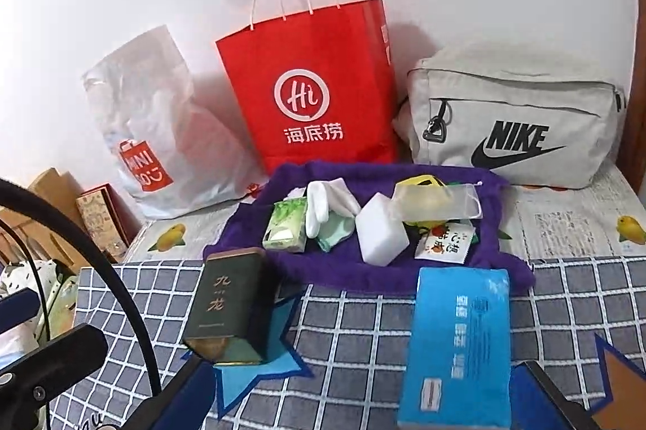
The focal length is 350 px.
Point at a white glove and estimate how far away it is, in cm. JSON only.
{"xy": [326, 198], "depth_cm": 42.4}
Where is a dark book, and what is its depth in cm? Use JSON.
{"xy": [225, 330], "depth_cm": 31.7}
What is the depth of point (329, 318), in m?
0.381
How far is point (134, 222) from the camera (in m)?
0.853
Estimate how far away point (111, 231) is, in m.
0.801
